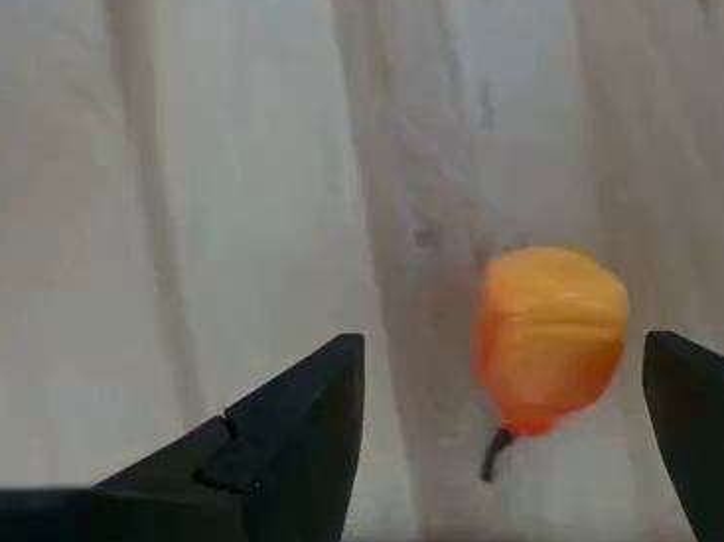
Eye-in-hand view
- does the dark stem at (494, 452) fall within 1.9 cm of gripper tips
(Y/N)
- N
